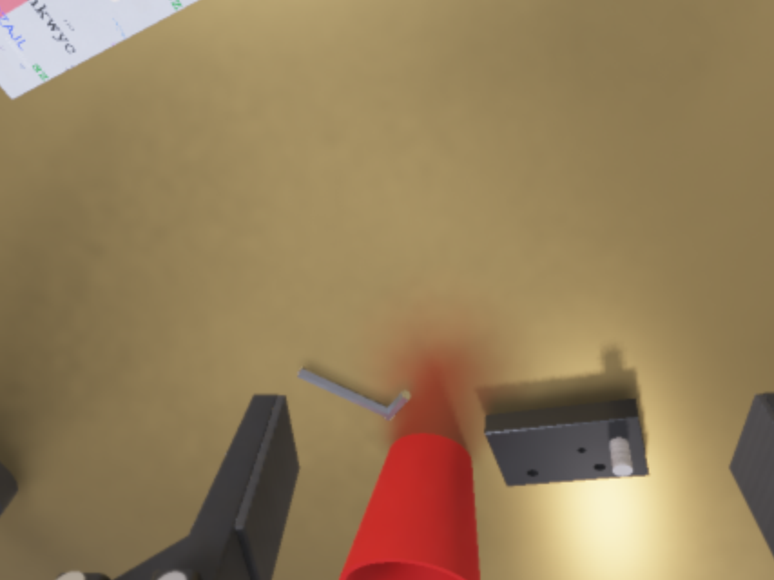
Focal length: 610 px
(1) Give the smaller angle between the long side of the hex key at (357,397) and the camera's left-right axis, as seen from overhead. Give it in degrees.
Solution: 27
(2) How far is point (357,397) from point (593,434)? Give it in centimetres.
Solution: 12.1
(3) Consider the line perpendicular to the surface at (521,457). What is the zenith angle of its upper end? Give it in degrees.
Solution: 0
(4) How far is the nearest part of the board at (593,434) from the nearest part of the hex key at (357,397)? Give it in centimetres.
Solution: 4.0
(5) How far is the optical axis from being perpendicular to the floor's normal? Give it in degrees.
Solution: 49
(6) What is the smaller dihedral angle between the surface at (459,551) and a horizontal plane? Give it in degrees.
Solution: 82
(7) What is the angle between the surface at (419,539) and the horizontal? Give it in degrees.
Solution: 82
